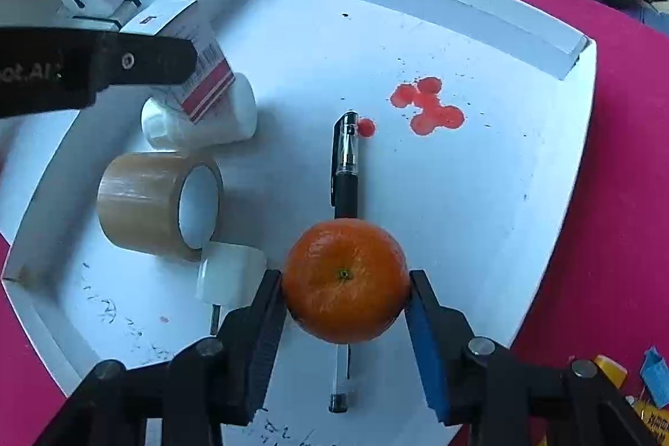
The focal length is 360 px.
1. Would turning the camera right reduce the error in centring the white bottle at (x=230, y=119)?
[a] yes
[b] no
[b] no
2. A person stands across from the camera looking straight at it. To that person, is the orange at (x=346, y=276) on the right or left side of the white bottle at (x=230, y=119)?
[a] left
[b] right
[a] left
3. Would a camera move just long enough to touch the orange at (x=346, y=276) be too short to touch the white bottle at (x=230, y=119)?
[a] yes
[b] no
[a] yes
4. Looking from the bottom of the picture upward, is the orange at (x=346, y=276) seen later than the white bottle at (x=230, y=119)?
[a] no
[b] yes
[a] no
